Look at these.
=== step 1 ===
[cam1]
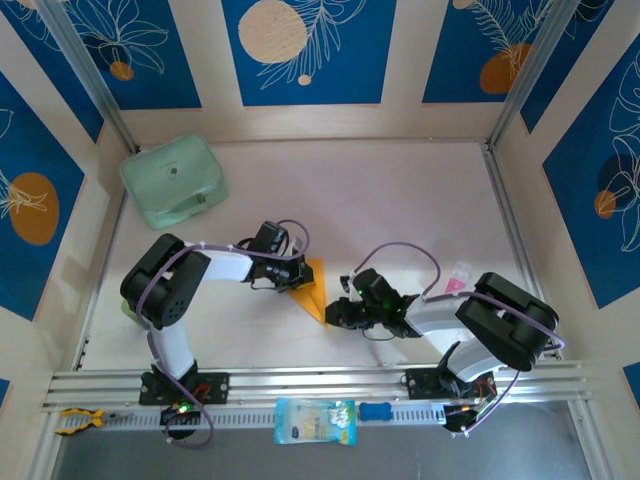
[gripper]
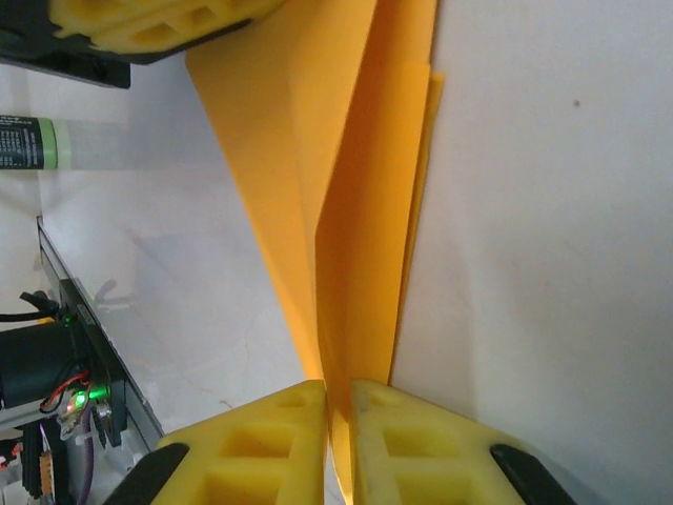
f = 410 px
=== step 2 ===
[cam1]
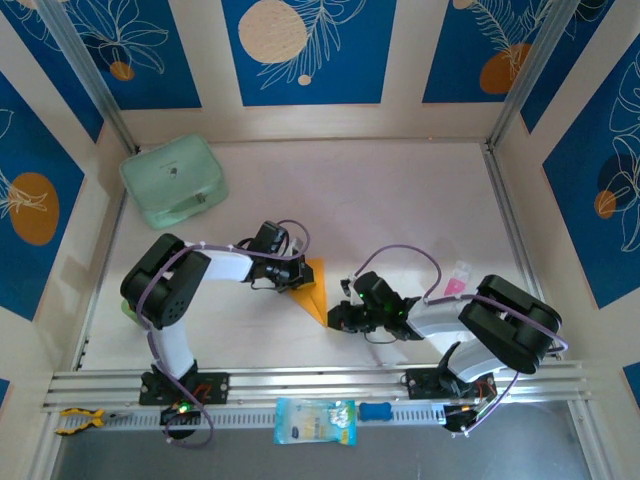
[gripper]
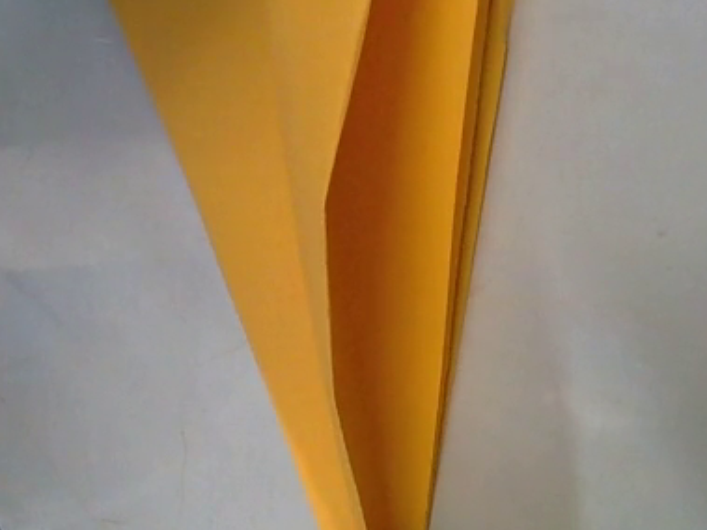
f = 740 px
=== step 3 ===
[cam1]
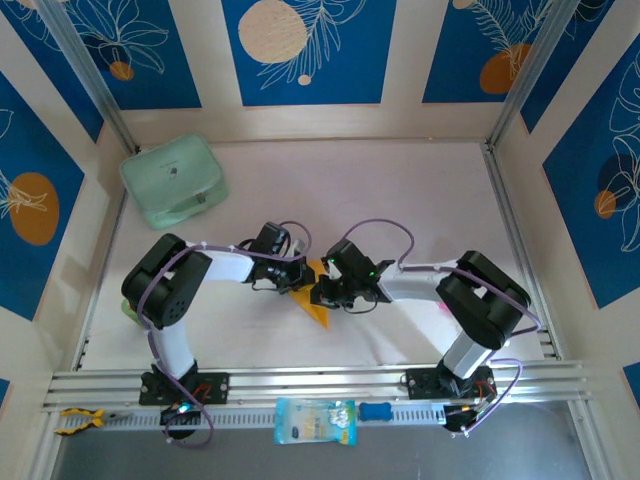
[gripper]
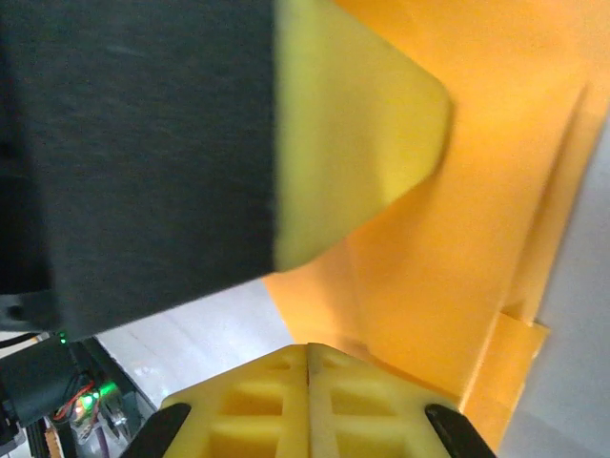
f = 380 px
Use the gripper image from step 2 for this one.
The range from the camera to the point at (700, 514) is 6.2 cm.
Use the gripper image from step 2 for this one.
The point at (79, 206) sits 16.5 cm from the camera.
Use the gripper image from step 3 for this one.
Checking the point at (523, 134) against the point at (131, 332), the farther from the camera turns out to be the point at (131, 332).
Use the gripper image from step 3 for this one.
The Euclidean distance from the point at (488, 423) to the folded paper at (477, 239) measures 4.3 cm.
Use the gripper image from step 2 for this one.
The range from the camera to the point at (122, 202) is 14.7 cm.
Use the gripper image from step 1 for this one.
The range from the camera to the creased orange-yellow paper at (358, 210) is 8.7 cm.
